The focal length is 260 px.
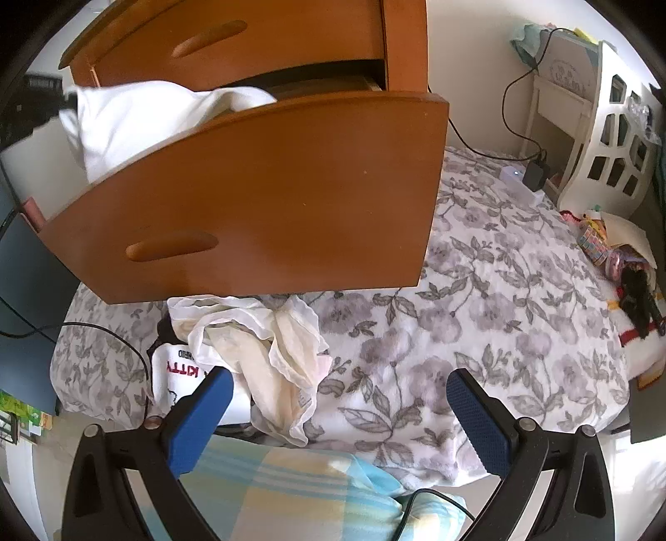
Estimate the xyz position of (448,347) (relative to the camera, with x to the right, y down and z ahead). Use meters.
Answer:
(0.137, 0.068, 0.290)

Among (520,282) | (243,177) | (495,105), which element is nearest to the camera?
(243,177)

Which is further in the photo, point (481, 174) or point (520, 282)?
point (481, 174)

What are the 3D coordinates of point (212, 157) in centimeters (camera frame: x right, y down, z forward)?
(-6.5, -7.0, 10.7)

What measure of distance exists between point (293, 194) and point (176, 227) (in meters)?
0.09

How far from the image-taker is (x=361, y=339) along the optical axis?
311mm

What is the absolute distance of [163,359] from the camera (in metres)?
0.19

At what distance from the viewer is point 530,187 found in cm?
40.5

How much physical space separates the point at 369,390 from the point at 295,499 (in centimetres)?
15.8

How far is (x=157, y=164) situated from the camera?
0.10 m

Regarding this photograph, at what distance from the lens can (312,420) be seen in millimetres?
255

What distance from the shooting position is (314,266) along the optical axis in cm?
18.2

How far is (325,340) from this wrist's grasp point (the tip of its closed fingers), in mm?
189

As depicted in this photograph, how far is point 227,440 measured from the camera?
0.17 metres

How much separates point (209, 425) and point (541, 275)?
0.47 m

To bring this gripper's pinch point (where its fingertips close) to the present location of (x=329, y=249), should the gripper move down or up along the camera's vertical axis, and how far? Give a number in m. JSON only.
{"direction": "up", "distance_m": 0.065}

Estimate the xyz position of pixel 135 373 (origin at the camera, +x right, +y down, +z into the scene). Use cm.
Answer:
(-33.4, 13.4, 30.9)

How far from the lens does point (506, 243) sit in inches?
14.46

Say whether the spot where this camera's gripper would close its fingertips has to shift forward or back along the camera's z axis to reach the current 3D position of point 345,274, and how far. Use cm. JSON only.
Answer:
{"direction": "forward", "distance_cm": 6.0}

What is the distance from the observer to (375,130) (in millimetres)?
98

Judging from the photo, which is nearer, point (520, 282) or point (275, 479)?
point (275, 479)

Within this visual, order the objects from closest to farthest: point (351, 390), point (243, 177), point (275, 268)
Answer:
point (243, 177), point (275, 268), point (351, 390)

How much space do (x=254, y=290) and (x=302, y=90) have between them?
323 millimetres

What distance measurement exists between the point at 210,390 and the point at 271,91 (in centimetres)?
41.7

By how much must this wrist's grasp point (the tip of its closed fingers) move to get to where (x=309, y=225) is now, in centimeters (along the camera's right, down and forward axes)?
(-1.8, -7.7, 2.1)

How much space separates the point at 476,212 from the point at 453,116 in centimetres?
32.8

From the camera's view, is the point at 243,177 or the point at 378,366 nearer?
the point at 243,177
